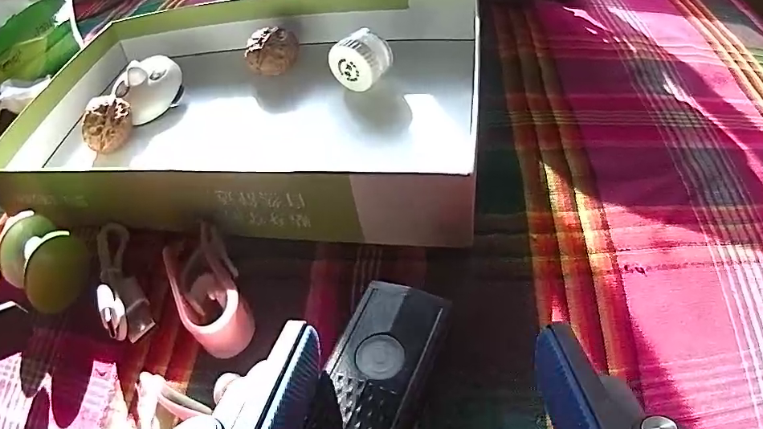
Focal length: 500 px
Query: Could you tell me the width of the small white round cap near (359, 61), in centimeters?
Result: Around 3 cm
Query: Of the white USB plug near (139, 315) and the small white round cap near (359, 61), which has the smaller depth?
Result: The white USB plug
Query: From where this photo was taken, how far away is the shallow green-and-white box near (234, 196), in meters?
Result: Around 0.16 m
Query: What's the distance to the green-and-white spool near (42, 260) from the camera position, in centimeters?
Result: Around 14 cm
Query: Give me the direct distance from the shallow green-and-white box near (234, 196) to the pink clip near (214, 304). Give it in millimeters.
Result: Around 37 mm
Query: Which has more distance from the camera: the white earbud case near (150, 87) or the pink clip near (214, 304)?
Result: The white earbud case
